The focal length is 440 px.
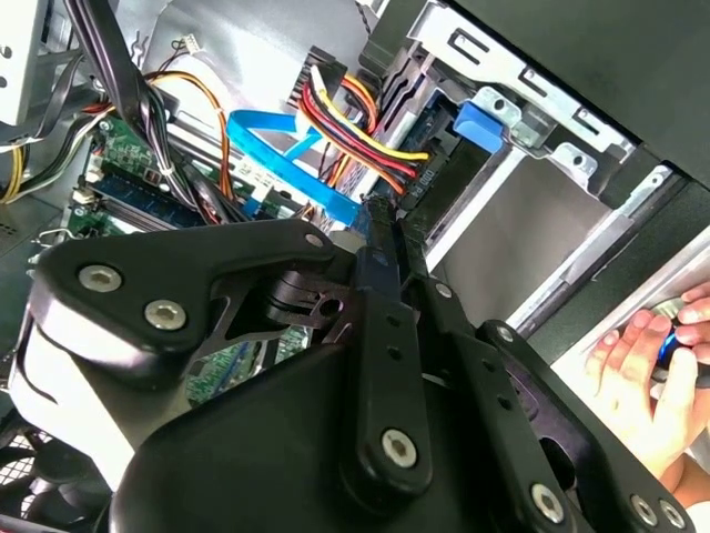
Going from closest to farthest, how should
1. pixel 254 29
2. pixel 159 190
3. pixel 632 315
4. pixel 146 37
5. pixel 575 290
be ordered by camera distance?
pixel 575 290, pixel 146 37, pixel 254 29, pixel 159 190, pixel 632 315

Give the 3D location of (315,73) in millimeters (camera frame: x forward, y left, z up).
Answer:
(159, 14, 69)

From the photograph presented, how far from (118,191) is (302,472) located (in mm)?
281

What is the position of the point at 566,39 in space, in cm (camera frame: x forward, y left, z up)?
(12.2, -6.0, 6.3)

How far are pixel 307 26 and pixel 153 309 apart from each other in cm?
25.5

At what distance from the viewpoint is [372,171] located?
0.169m

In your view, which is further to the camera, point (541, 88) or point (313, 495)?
point (541, 88)

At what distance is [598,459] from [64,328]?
9.9 cm

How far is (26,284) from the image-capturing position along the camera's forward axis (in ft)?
1.066

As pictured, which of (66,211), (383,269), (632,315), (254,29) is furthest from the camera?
(632,315)

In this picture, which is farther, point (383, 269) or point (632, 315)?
point (632, 315)

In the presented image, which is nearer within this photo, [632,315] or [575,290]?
[575,290]

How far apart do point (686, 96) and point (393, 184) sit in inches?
3.62

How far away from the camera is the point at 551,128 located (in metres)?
0.149

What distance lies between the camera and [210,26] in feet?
0.893

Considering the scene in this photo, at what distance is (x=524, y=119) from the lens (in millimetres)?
147

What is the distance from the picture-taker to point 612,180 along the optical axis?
0.147 meters

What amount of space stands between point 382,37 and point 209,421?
111mm

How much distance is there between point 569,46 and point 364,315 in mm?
98

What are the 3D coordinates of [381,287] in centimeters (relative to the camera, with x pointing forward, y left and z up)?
(10.8, -0.7, -0.6)

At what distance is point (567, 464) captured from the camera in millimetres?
93

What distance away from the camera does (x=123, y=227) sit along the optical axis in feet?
1.082

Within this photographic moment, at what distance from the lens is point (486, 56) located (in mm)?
127
